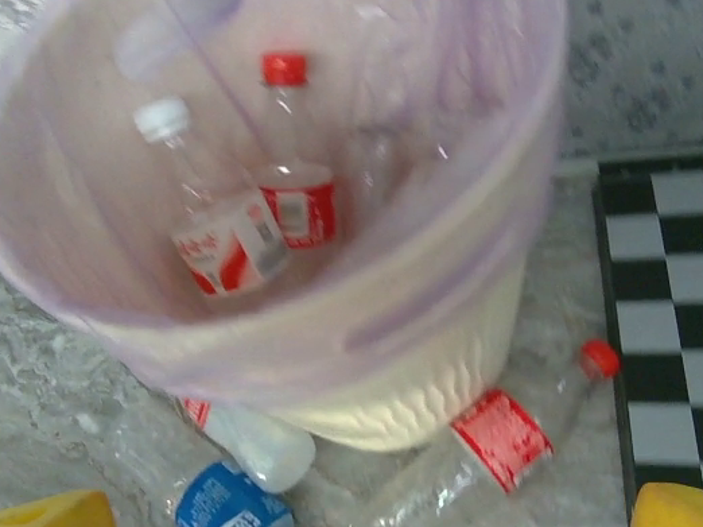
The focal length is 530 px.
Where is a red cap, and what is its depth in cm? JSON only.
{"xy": [284, 68], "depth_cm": 34.6}
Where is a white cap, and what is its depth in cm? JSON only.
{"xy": [166, 117], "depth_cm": 32.0}
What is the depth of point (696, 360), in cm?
37.1
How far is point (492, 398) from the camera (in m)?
0.380
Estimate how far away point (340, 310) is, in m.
0.180
